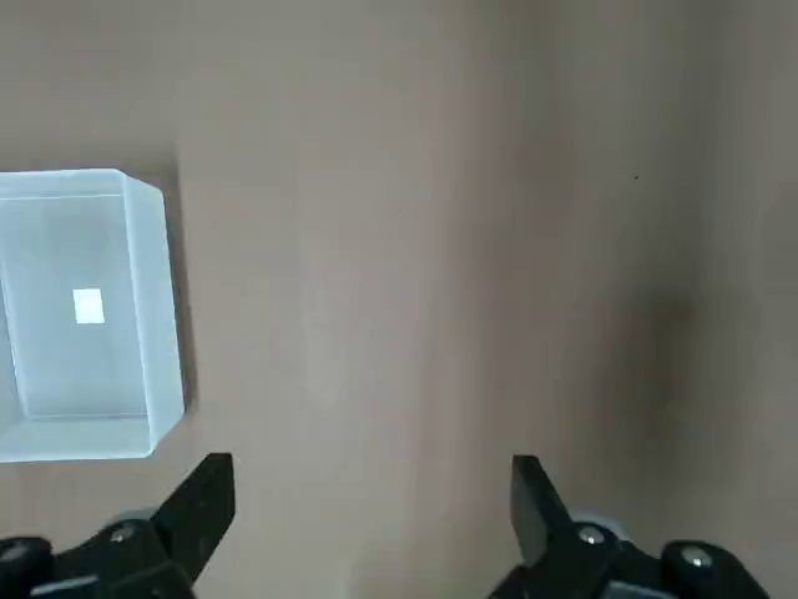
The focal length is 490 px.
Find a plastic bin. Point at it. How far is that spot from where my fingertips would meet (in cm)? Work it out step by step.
Where the fingertips would meet: pixel (375, 463), depth: about 15.6 cm
Plastic bin: pixel (90, 358), depth: about 63.6 cm
Forward = object depth - fingertip depth = 63.6 - 15.6 = 48.0 cm
Right of the fingertips: about -40.4 cm
Down from the fingertips: about 1.9 cm
Distance = sqrt(forward^2 + right^2 + down^2) = sqrt(48.0^2 + (-40.4)^2 + 1.9^2) = 62.8 cm
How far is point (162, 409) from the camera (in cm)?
57.8
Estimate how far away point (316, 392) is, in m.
0.642
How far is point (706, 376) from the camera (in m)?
0.633
